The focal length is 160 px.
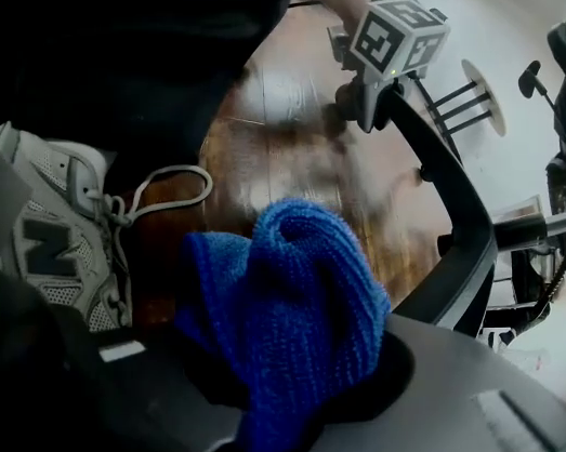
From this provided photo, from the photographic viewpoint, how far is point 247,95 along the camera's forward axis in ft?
0.606

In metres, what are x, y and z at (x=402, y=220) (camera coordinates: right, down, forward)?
(0.245, -0.010, 0.285)

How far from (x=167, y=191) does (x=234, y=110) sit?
0.415 ft

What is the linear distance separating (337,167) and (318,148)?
0.039 meters

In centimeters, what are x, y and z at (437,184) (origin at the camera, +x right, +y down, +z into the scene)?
(23.1, -6.1, 17.7)

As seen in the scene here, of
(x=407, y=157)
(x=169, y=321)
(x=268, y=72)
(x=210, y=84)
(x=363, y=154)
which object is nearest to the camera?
(x=169, y=321)

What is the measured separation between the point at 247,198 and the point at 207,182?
41 mm

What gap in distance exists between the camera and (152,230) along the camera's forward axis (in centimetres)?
11.8

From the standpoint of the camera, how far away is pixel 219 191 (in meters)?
0.149

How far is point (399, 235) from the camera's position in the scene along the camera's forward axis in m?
0.269

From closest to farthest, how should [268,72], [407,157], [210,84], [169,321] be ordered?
[169,321] < [210,84] < [268,72] < [407,157]

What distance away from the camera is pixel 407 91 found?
0.166 meters

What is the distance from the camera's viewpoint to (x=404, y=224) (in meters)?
0.286

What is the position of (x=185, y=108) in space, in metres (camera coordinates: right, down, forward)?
(-0.107, -0.123, 0.138)

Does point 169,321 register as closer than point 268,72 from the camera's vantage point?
Yes

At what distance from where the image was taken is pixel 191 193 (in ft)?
0.449

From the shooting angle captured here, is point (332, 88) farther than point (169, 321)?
Yes

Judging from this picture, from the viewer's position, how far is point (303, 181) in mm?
194

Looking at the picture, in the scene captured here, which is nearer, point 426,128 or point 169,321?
point 169,321

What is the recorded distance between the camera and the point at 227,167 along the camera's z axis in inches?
6.20

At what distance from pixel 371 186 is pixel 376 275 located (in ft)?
0.499

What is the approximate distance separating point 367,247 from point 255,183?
17.8 cm

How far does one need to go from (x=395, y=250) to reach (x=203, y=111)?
353mm
